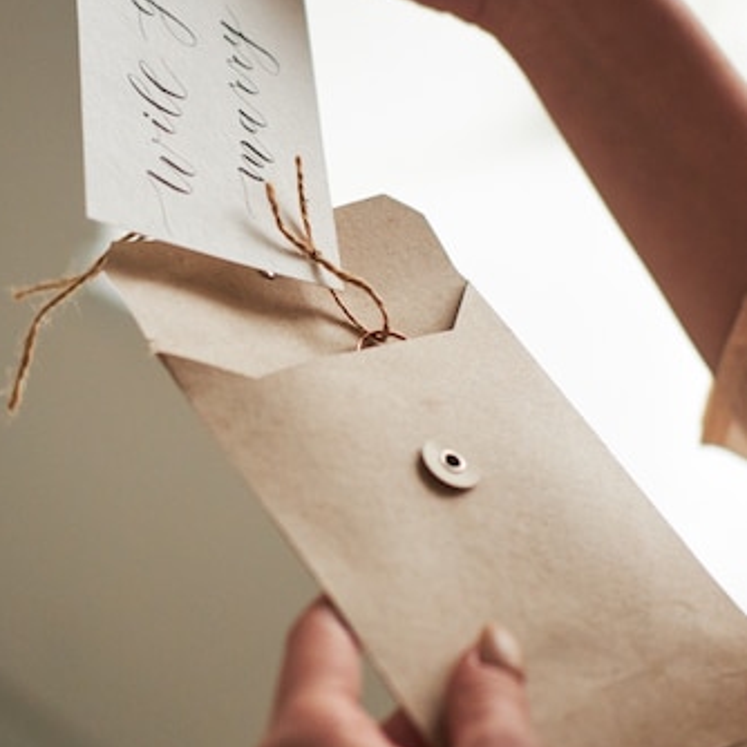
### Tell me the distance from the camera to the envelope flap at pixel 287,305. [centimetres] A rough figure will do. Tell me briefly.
I'd say 64 cm.

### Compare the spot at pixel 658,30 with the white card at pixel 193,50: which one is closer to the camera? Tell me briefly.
Should be the white card at pixel 193,50.

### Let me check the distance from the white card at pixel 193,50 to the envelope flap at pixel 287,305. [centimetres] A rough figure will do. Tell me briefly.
I'd say 9 cm.

